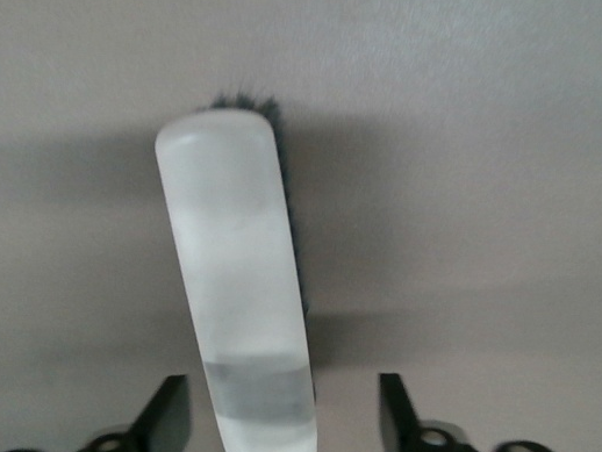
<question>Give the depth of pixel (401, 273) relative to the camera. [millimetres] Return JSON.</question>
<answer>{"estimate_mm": 191}</answer>
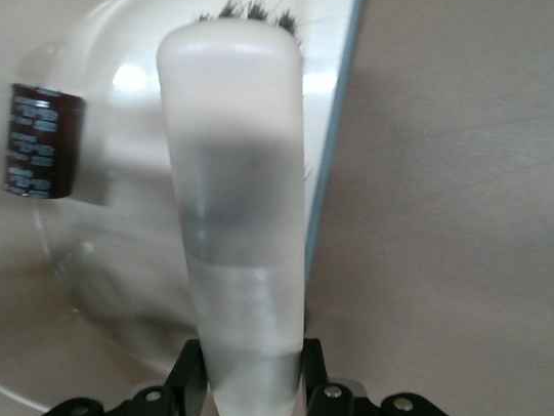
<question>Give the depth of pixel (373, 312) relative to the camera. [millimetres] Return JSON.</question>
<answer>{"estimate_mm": 190}</answer>
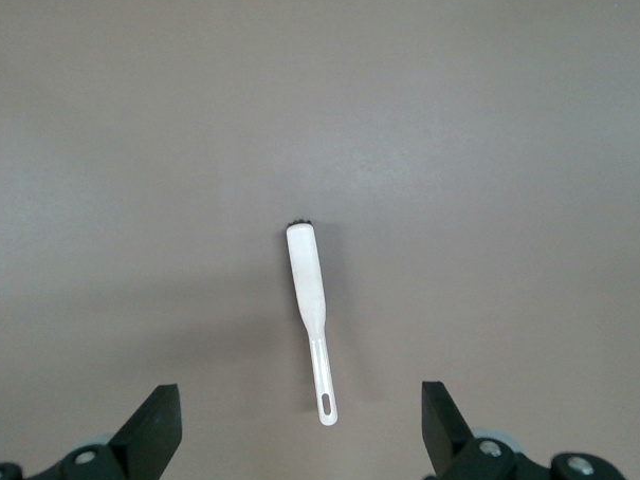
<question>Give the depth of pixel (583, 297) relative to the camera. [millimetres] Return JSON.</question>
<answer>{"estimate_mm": 629}</answer>
